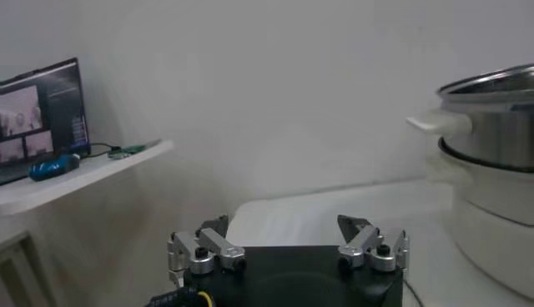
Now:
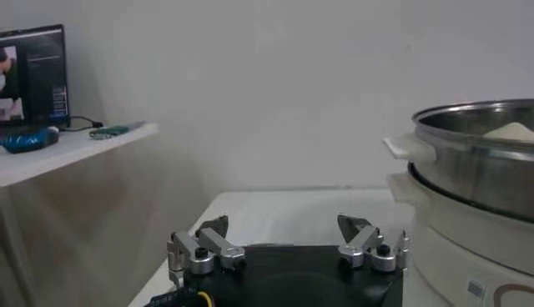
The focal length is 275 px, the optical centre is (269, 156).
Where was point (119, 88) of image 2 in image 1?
[134, 112]
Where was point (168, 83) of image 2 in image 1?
[180, 100]
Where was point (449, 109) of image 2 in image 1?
[478, 80]
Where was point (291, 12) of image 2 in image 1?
[293, 13]
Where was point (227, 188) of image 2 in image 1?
[249, 198]
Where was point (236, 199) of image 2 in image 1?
[259, 208]
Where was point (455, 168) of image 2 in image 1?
[496, 133]
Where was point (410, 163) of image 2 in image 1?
[441, 141]
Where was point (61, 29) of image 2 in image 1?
[75, 62]
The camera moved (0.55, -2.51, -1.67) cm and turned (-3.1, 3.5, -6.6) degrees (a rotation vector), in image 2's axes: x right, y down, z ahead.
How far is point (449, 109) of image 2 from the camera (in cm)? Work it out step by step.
Match in image 1: (478, 80)
Lens distortion: small
With the camera's turn undone = (478, 80) rotated by (3.1, -3.5, 6.6) degrees = (463, 91)
Parallax in y = 91 − 109 = -18 px
Pixels from centre = 91 − 156 = -65 px
Depth = (focal length × move down − pixels from centre × move ahead) / parallax = (275 × (-2.51) − (-65) × (-1.67)) / (-18) = (-690.25 − 108.55) / (-18) = -798.8 / (-18) = 44.4 cm
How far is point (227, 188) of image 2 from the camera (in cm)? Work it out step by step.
Match in image 1: (249, 198)
Lens distortion: small
With the camera's turn undone = (249, 198) rotated by (3.1, -3.5, 6.6) degrees = (228, 180)
Parallax in y = 180 − 188 = -8 px, too small to triangulate
Depth by eye ≈ 76.5 cm
